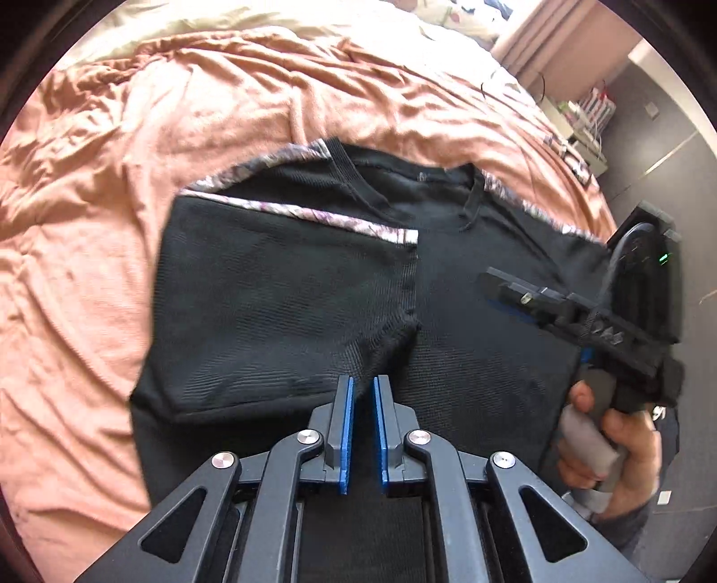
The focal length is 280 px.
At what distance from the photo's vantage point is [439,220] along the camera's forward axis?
27.8cm

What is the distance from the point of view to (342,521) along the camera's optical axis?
0.16m

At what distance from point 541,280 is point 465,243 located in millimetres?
127

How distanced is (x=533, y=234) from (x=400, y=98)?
10.31 inches

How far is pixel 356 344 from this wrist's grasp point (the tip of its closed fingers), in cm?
7.4

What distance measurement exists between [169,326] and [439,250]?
24.9 centimetres

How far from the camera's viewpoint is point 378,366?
19.2 cm

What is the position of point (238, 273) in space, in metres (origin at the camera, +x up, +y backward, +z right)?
(0.029, -0.197, -0.094)

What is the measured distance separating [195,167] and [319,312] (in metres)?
0.21

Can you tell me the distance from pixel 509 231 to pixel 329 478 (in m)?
0.36

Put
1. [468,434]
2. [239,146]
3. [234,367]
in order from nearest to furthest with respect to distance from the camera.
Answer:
1. [234,367]
2. [468,434]
3. [239,146]

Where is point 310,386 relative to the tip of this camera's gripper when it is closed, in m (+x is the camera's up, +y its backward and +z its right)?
(-0.017, -0.051, -0.033)

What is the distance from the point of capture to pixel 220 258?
0.20m

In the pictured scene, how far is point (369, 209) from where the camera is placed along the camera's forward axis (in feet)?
0.83

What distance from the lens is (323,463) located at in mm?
63

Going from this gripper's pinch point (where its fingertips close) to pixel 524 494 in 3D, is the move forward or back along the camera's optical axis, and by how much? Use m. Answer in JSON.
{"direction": "back", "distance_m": 0.086}

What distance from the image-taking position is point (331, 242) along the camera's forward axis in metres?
0.23

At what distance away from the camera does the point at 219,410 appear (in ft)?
0.53

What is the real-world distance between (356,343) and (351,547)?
0.16 m

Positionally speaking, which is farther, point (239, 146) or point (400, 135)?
point (400, 135)

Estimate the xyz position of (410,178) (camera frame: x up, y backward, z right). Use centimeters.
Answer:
(14.9, -28.1, 5.6)

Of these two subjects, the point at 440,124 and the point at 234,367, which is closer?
the point at 234,367

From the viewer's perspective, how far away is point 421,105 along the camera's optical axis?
12.00 inches

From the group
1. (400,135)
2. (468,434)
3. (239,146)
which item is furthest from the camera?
(400,135)

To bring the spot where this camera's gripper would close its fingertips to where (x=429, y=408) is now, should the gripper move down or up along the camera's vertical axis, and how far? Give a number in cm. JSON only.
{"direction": "down", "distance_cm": 4.3}

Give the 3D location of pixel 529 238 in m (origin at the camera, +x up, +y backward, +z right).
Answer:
(0.101, -0.321, 0.236)

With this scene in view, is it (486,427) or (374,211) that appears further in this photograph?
(374,211)
